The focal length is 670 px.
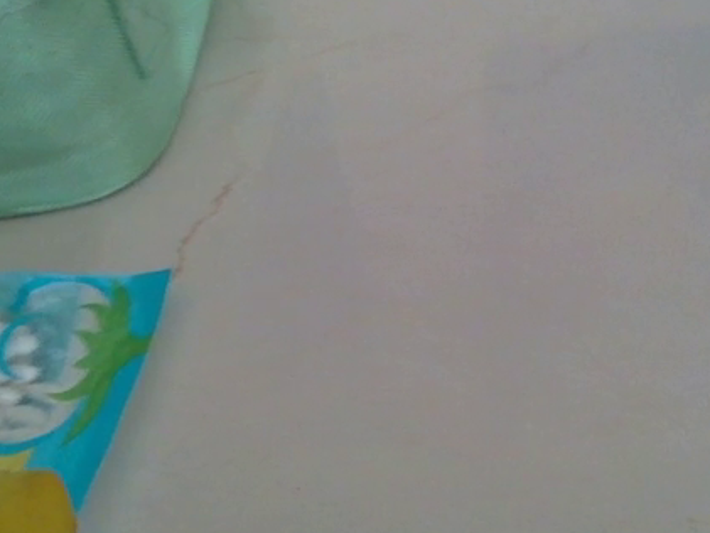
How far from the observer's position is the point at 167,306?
8.10 inches

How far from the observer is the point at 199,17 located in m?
0.27

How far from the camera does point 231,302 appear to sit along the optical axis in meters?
0.20

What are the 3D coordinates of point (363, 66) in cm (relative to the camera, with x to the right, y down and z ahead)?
(0.4, -8.3, 27.5)

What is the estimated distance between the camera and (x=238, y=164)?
245 mm

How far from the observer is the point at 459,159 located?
0.758 feet

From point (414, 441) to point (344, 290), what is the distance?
2.08 inches

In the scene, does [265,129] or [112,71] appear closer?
[112,71]

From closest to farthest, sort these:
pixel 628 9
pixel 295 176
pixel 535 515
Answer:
pixel 535 515
pixel 295 176
pixel 628 9

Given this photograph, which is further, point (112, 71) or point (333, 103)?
point (333, 103)

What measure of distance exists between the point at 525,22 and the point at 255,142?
0.13 m

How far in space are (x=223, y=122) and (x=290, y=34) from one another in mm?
64

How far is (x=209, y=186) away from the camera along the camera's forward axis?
0.24m

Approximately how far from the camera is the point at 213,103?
0.891 feet

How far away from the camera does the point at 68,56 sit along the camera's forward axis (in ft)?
0.68

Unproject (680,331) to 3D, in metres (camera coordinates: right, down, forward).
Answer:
(0.088, 0.018, 0.175)

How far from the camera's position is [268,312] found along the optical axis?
0.652 feet

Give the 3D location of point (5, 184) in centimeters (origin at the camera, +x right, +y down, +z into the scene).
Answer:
(-11.8, -2.8, 22.9)

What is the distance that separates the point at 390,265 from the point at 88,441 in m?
0.10

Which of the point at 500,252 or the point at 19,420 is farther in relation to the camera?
the point at 500,252

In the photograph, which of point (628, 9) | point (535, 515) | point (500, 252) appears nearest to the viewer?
point (535, 515)

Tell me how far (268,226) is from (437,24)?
0.13m

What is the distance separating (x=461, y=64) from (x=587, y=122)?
6.0 cm
